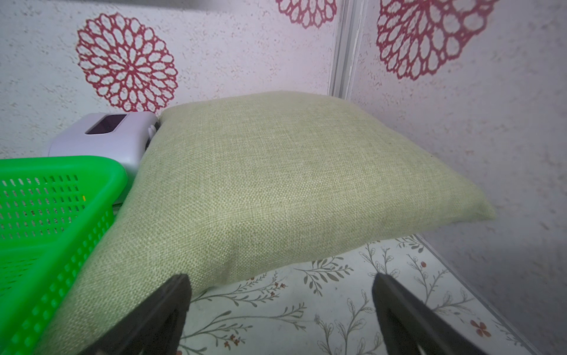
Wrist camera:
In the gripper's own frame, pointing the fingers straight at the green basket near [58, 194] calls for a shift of 26.2 centimetres left and 3.5 centimetres down.
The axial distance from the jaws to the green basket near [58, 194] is 13.1 centimetres.
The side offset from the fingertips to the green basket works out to 26.2 centimetres left.
